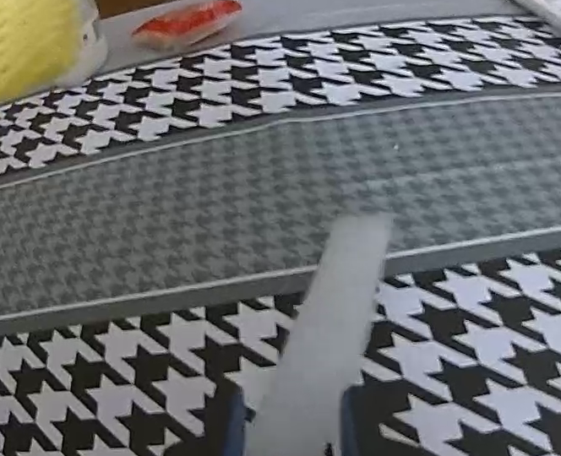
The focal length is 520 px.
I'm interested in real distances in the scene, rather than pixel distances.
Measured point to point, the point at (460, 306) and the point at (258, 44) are 25.7 cm apart.
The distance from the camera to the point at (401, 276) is 17.7 cm.
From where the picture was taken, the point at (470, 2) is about 37.9 cm away.
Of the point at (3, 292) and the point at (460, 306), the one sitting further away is the point at (3, 292).
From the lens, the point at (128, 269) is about 20.1 cm away.
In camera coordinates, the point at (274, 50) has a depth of 34.1 cm.
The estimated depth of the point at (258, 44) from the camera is 35.3 cm.
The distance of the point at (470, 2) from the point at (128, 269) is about 34.6 cm.
